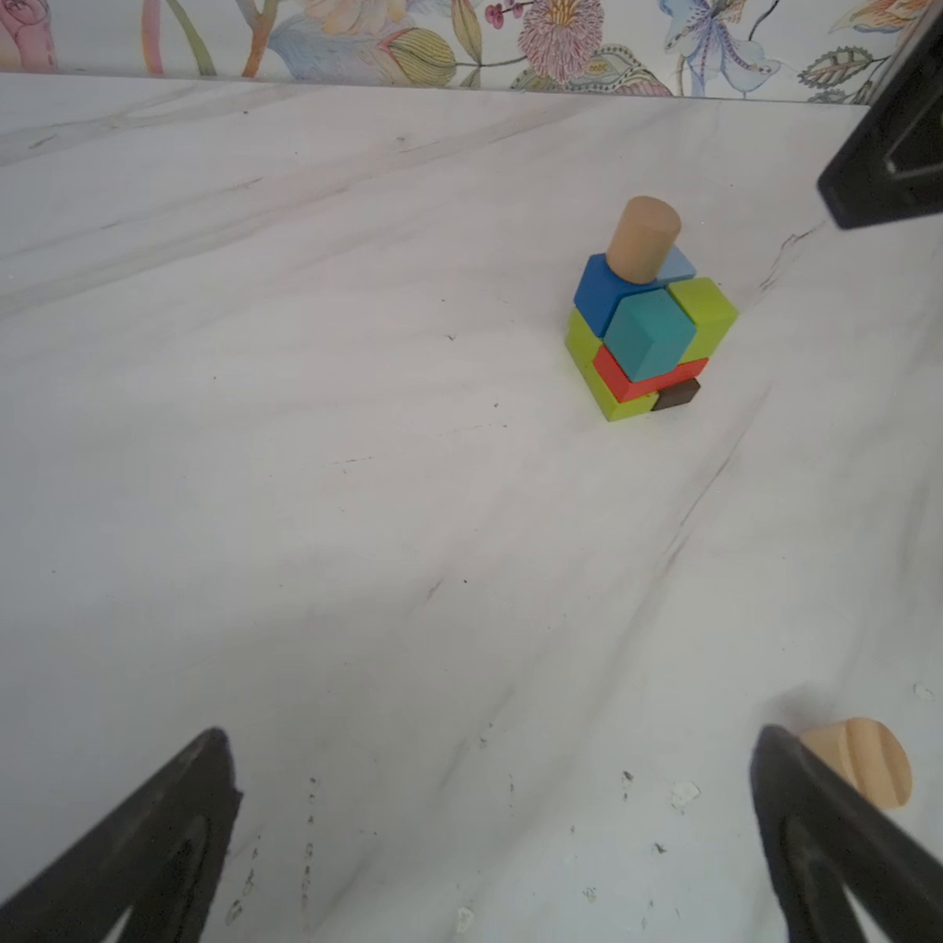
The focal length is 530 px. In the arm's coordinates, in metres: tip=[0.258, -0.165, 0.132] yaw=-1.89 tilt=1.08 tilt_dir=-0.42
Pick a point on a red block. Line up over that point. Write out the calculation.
Red block: at (609, 371)
Where the gripper would land: (429, 808)
Offset right in the picture ≈ 0.087 m
Offset up in the picture ≈ 0.194 m
Picture right, in the arm's axes = (cos(yaw), sin(yaw)) = (cos(-1.89), sin(-1.89)) = (-0.314, -0.949)
Picture up, in the arm's axes = (-sin(yaw), cos(yaw)) = (0.949, -0.314)
Move = offset right · picture right + offset up · picture up = 0.087 · (-0.314, -0.949) + 0.194 · (0.949, -0.314) = (0.157, -0.143) m
Target = tip + move = (0.258, -0.165) + (0.157, -0.143) = (0.415, -0.308) m
Distance to move = √(0.157² + (-0.143)²) = 0.212 m
Lined up before moving (within 0.02 m)? 0.212 ≥ 0.02, so no
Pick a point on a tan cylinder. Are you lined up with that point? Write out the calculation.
Tan cylinder: at (646, 233)
Where the gripper would land: (429, 808)
Offset right in the picture ≈ 0.085 m
Offset up in the picture ≈ 0.219 m
Picture right, in the arm's axes = (cos(yaw), sin(yaw)) = (cos(-1.89), sin(-1.89)) = (-0.314, -0.949)
Picture up, in the arm's axes = (-sin(yaw), cos(yaw)) = (0.949, -0.314)
Move = offset right · picture right + offset up · picture up = 0.085 · (-0.314, -0.949) + 0.219 · (0.949, -0.314) = (0.181, -0.149) m
Target = tip + move = (0.258, -0.165) + (0.181, -0.149) = (0.439, -0.314) m
Distance to move = √(0.181² + (-0.149)²) = 0.234 m
Lined up (within 0.02 m)? 0.234 ≥ 0.02, so no
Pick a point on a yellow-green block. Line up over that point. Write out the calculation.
Yellow-green block: at (709, 309)
Where the gripper would land: (429, 808)
Offset right in the picture ≈ 0.130 m
Offset up in the picture ≈ 0.208 m
Picture right, in the arm's axes = (cos(yaw), sin(yaw)) = (cos(-1.89), sin(-1.89)) = (-0.314, -0.949)
Picture up, in the arm's axes = (-sin(yaw), cos(yaw)) = (0.949, -0.314)
Move = offset right · picture right + offset up · picture up = 0.130 · (-0.314, -0.949) + 0.208 · (0.949, -0.314) = (0.157, -0.189) m
Target = tip + move = (0.258, -0.165) + (0.157, -0.189) = (0.415, -0.354) m
Distance to move = √(0.157² + (-0.189)²) = 0.246 m
Lined up before moving (within 0.02 m)? 0.246 ≥ 0.02, so no
